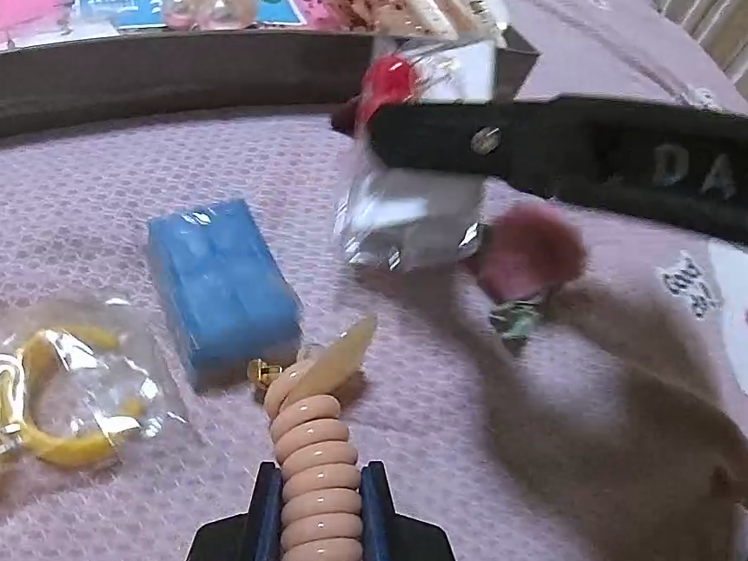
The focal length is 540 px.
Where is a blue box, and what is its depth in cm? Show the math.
Location: (224, 291)
Endpoints: (164, 311), (282, 273)
Size in the image = sqrt((282 - 164)**2 + (311 - 273)**2) = 124 px
Real size ~ 3.2 cm
Distance = focal length * real size / size in the image = 540 * 3.2 / 124 = 13.9 cm
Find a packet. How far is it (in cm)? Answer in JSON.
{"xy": [411, 182], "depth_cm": 13.6}
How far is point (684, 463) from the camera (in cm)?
16.5
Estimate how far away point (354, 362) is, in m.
0.14
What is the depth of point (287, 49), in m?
0.18
